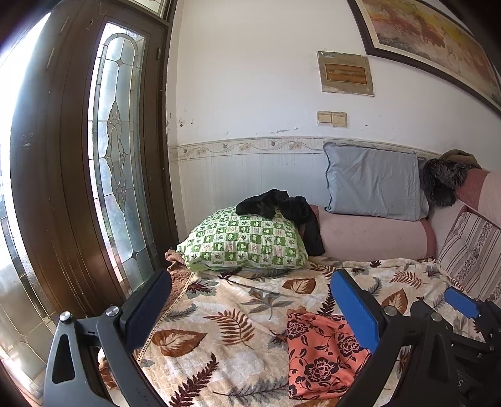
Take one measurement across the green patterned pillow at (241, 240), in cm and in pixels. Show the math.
Actual span: about 21.3 cm
Endpoints: (241, 216), (242, 266)
Apparent span = sqrt((242 - 241)^2 + (266 - 216)^2) = 50 px
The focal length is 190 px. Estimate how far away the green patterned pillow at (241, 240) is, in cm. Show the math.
Depth = focal length * actual span / apparent span = 190 * 21.3 / 50 = 80.9 cm
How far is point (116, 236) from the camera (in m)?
0.81
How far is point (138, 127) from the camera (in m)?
0.88
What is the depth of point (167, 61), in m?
0.90
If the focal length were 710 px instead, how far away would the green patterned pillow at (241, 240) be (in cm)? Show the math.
Depth = focal length * actual span / apparent span = 710 * 21.3 / 50 = 302.5 cm
